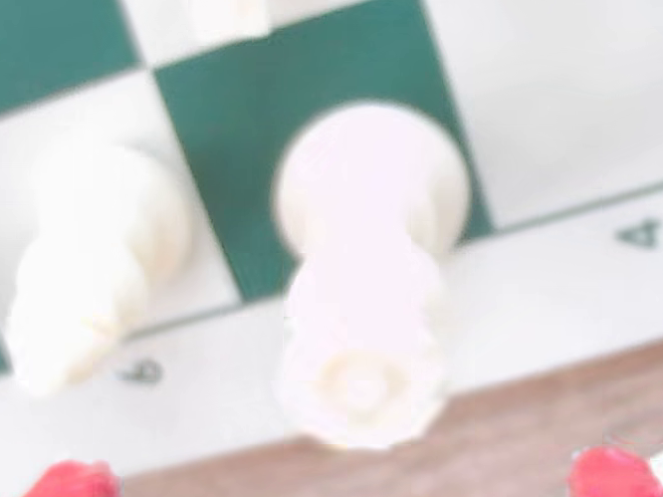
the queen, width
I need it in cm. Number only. 1.7
